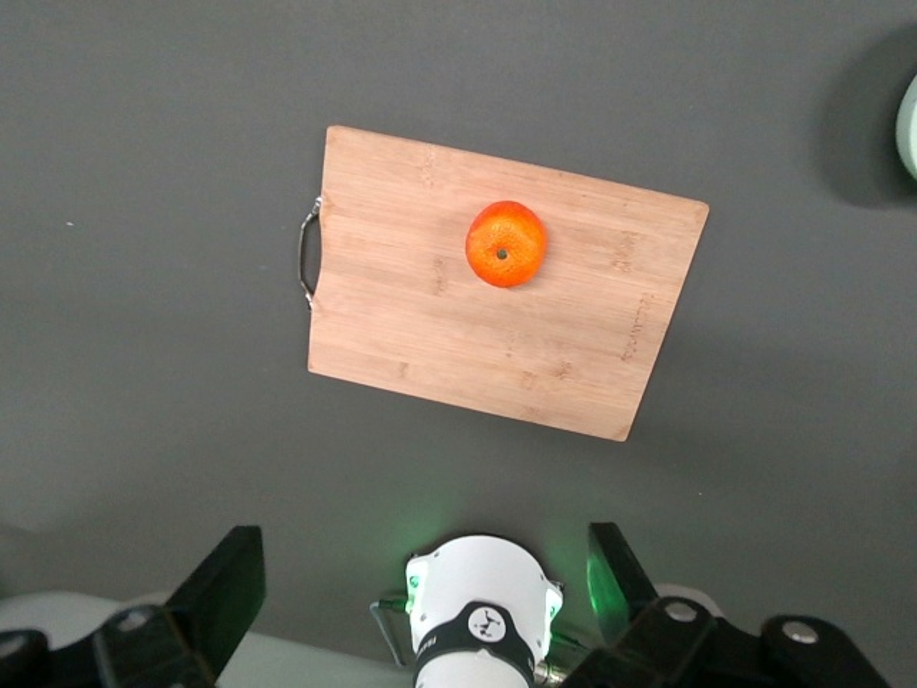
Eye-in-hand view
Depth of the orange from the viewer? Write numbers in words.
forty-four centimetres

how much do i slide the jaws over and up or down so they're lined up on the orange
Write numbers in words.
five centimetres to the right and thirteen centimetres up

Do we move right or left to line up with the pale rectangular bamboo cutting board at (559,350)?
right

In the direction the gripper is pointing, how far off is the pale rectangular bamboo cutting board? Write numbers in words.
thirty-seven centimetres

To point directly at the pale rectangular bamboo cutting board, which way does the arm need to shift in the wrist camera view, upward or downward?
up

